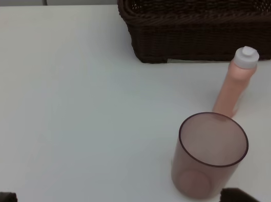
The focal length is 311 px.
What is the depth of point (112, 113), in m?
0.477
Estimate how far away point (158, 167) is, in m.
0.413
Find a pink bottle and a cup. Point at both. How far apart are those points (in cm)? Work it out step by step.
Pink bottle: pixel (236, 84), depth ≈ 40.8 cm
Cup: pixel (211, 155), depth ≈ 38.8 cm
Difference in the image plane ≈ 9.9 cm
Depth difference = 40.8 - 38.8 = 2.0 cm
Distance = sqrt(difference in the image plane^2 + depth difference^2) = sqrt(9.9^2 + 2.0^2) = 10.1 cm
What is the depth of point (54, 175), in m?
0.411
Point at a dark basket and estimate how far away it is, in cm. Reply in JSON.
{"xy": [199, 36], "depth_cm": 49.1}
